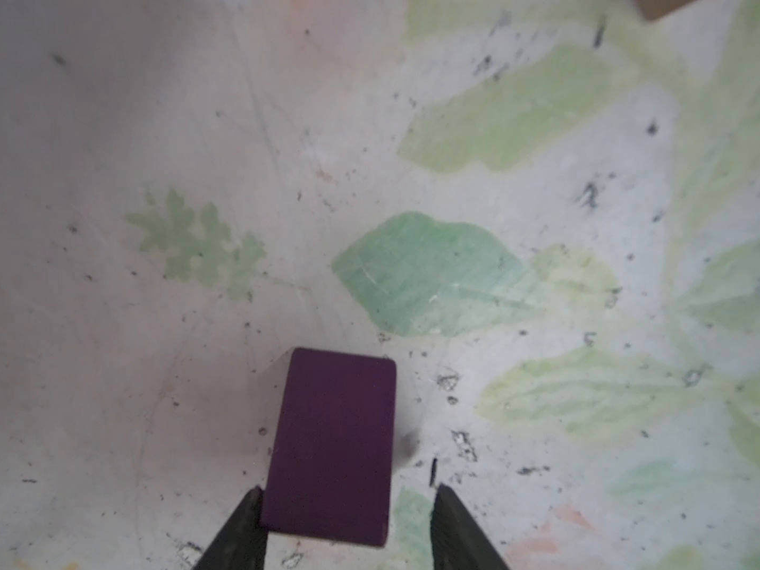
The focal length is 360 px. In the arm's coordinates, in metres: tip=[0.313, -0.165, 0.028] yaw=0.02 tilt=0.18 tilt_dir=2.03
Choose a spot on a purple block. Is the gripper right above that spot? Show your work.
Purple block: pixel (330, 447)
Spot straight below the gripper: (352, 463)
Offset right in the picture: about -0.004 m
Offset up in the picture: about 0.019 m
Picture right, in the arm's axes = (cos(yaw), sin(yaw)) = (cos(0.02), sin(0.02)) = (1.000, 0.020)
Picture up, in the arm's axes = (-sin(yaw), cos(yaw)) = (-0.020, 1.000)
Move = offset right * picture right + offset up * picture up = -0.004 * (1.000, 0.020) + 0.019 * (-0.020, 1.000) = (-0.004, 0.019) m
New position = tip + move = (0.313, -0.165) + (-0.004, 0.019) = (0.309, -0.146) m
Length of the move = sqrt((-0.004)^2 + 0.019^2) = 0.019 m
Lined up (within 0.02 m)? 0.019 < 0.02, so yes
